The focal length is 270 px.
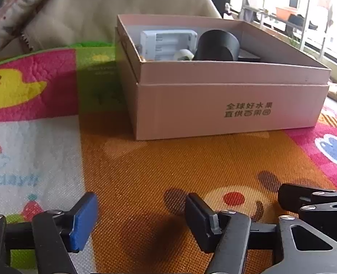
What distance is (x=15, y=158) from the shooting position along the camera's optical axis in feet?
0.615

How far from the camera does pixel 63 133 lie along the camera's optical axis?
0.727 feet

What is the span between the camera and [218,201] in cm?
17.7

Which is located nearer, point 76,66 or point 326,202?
point 326,202

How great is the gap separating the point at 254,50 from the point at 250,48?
1.4 cm

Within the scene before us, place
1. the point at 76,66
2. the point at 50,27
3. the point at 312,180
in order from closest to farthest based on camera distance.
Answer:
1. the point at 312,180
2. the point at 76,66
3. the point at 50,27

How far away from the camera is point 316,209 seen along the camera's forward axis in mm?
116

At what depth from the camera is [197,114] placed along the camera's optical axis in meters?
0.220

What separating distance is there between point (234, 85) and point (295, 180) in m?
0.091

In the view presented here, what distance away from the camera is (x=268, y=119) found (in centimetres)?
24.4

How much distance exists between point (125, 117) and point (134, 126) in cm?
3.3

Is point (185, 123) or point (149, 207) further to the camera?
point (185, 123)

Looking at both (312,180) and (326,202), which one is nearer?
(326,202)

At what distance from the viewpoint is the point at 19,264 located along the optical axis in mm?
118

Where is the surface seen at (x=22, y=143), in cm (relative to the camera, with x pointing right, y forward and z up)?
(-12.1, 20.3, -0.6)

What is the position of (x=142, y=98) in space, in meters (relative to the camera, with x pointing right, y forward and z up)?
(-0.019, 0.200, 0.029)

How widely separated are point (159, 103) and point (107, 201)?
0.274 ft

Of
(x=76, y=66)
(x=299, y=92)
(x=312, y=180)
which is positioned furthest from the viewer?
(x=76, y=66)

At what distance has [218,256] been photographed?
7.4 centimetres

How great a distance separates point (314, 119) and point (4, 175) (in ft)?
0.973

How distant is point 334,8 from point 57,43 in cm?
222.9

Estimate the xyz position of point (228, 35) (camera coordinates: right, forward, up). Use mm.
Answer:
(66, 276, 109)

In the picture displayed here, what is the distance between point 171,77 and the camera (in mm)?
197
